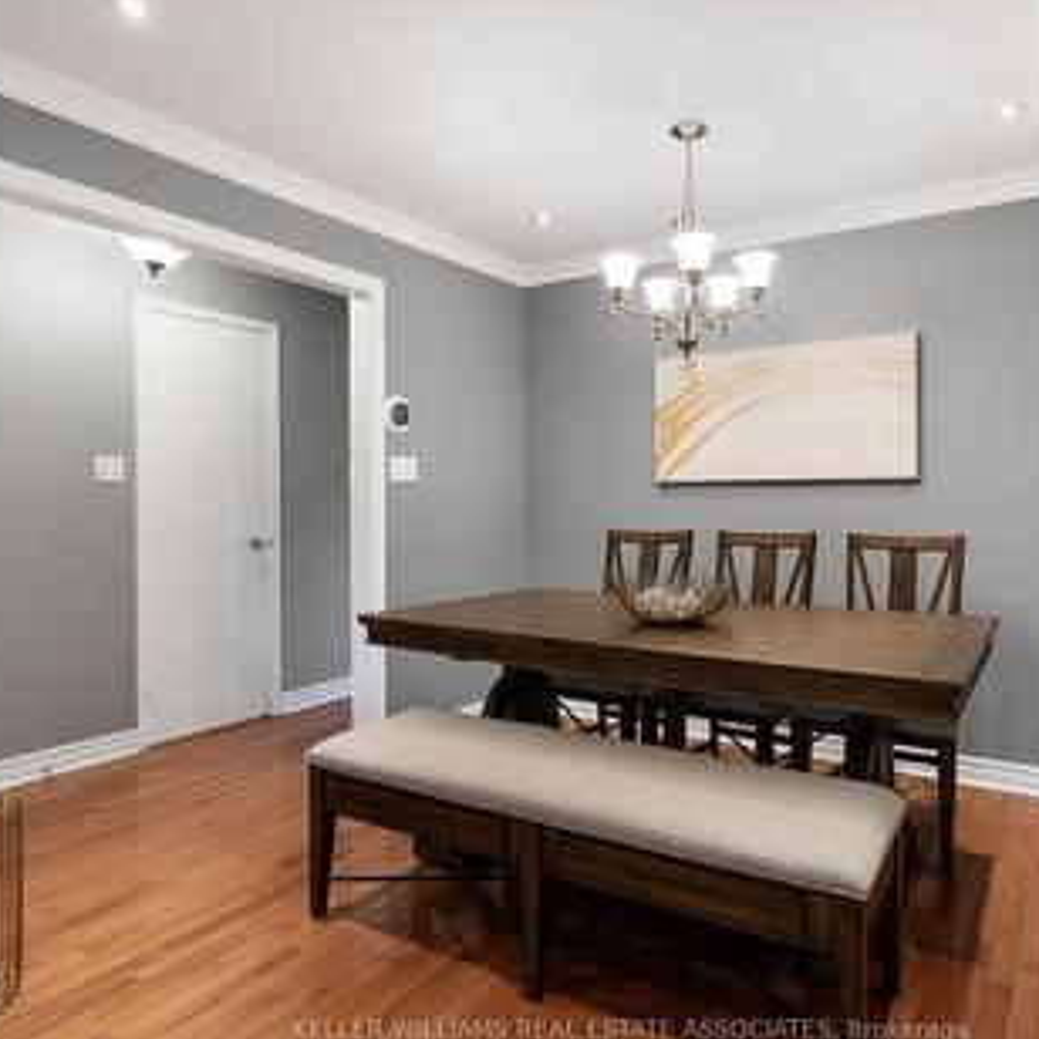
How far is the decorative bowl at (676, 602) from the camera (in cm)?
234.0
